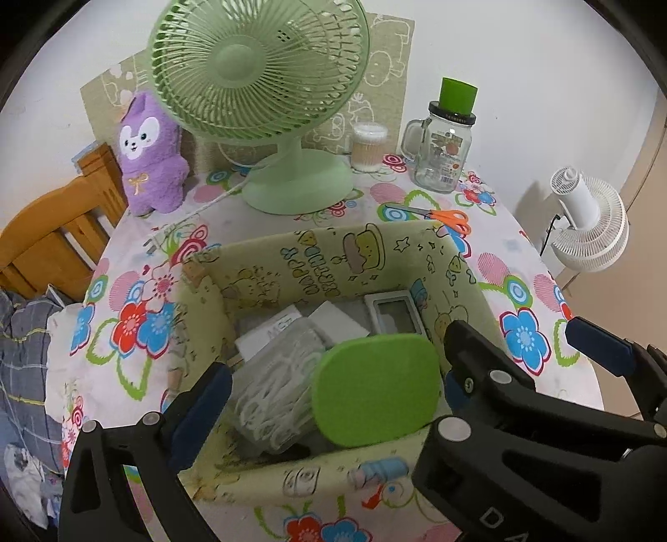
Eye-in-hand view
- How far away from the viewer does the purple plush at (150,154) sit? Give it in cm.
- About 26.4 centimetres
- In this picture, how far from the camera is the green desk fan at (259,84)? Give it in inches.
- About 6.0 inches
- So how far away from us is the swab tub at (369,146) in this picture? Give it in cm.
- About 35.4 centimetres
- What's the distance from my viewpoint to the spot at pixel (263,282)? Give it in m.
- About 0.192 metres
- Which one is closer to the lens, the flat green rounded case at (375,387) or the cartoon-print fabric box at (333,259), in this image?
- The flat green rounded case
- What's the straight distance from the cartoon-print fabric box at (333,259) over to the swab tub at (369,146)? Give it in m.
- About 0.268 metres
